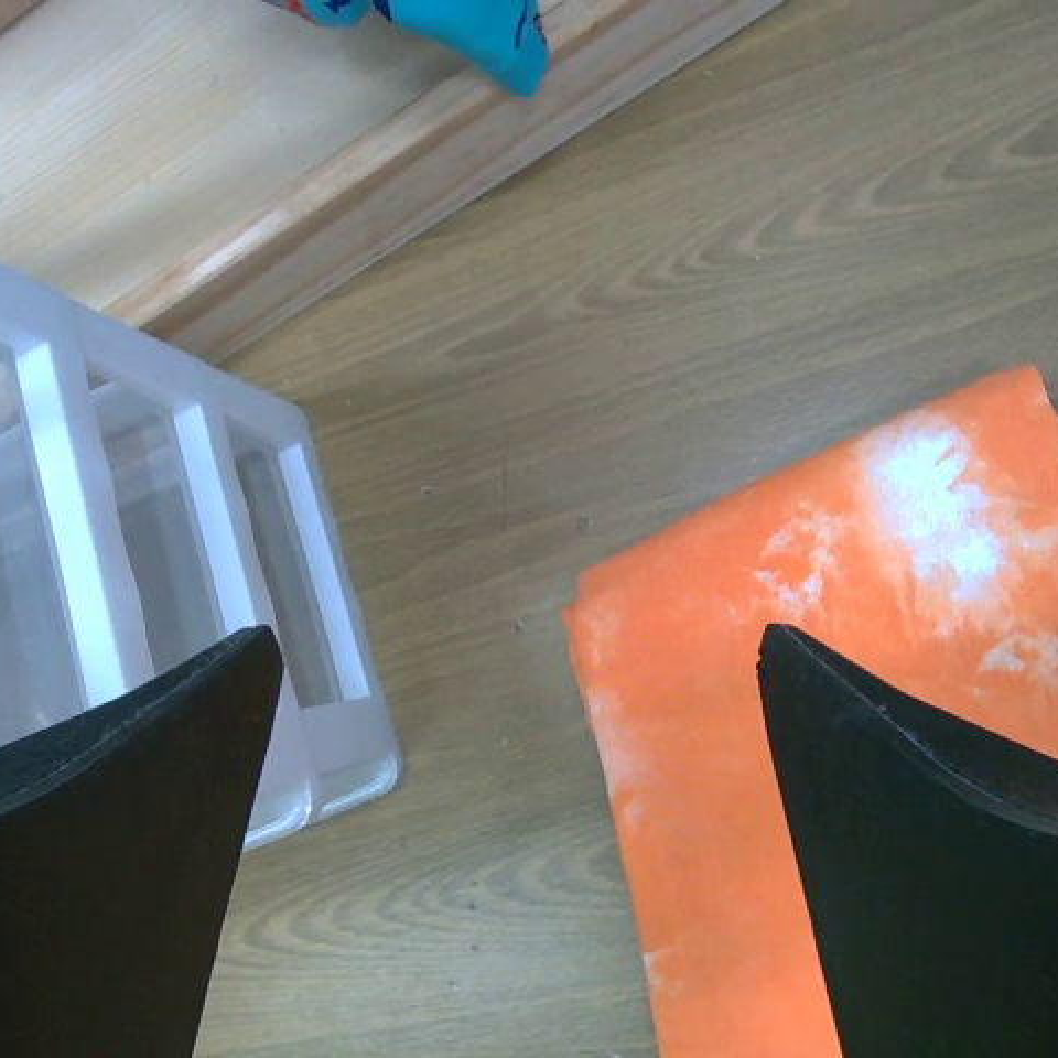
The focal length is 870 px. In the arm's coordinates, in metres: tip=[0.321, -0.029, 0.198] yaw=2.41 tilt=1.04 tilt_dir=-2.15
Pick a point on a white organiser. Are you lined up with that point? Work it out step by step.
White organiser: pixel (76, 505)
Going straight down, the gripper lands at: (644, 656)
Offset right in the image ~ -0.132 m
Offset up in the image ~ 0.039 m
Image right, in the arm's axes = (cos(yaw), sin(yaw)) = (cos(2.41), sin(2.41)) = (-0.744, 0.668)
Image up, in the arm's axes = (-sin(yaw), cos(yaw)) = (-0.668, -0.744)
Move = offset right * image right + offset up * image up = -0.132 * (-0.744, 0.668) + 0.039 * (-0.668, -0.744) = (0.072, -0.117) m
Target = tip + move = (0.321, -0.029) + (0.072, -0.117) = (0.393, -0.146) m
Distance to move = sqrt(0.072**2 + (-0.117)**2) = 0.137 m
Lined up (within 0.02 m)? 0.137 >= 0.02, so no
